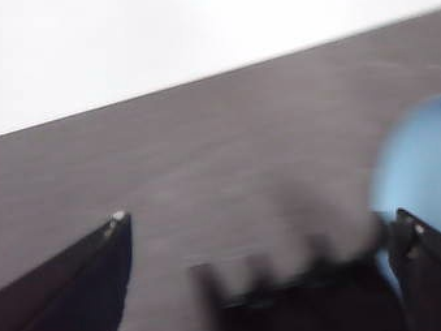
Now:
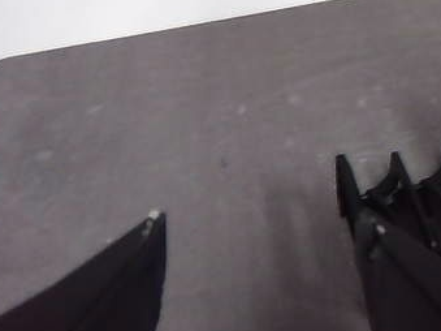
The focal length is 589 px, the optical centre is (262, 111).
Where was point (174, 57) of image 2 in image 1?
[34, 163]
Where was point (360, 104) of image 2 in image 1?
[231, 193]
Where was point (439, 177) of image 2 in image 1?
[305, 273]
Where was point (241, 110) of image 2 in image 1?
[105, 216]
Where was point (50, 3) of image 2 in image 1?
out of view
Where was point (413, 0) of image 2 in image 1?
[279, 73]
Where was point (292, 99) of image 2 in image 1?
[159, 196]
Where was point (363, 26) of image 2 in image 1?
[232, 106]
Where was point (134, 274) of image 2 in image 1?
on the gripper
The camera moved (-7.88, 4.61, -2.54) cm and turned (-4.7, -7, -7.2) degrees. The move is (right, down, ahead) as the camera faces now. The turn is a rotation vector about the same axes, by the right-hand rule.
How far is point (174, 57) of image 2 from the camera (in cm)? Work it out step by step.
In image 1: (34, 163)
Lens distortion: small
With the camera's turn undone = (34, 163) rotated by (4.7, 7, 7.2) degrees = (112, 90)
Shift in x = 112 - 174 = -62 px
Pixels from centre = 112 - 262 = -150 px
Depth = (focal length * move right - pixels from centre * move ahead) / shift = (589 * (-7.88) - (-150) * (-2.54)) / (-62) = (-4641.32 - 381) / (-62) = -5022.32 / (-62) = 81.0 cm
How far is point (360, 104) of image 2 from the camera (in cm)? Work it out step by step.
In image 1: (231, 193)
Lens distortion: small
With the camera's turn undone = (231, 193) rotated by (4.7, 7, 7.2) degrees = (296, 144)
Shift in x = 296 - 360 = -64 px
Pixels from centre = 296 - 262 = 34 px
Depth = (focal length * move right - pixels from centre * move ahead) / shift = (589 * (-7.88) - 34 * (-2.54)) / (-64) = (-4641.32 - (-86.36)) / (-64) = -4554.96 / (-64) = 71.2 cm
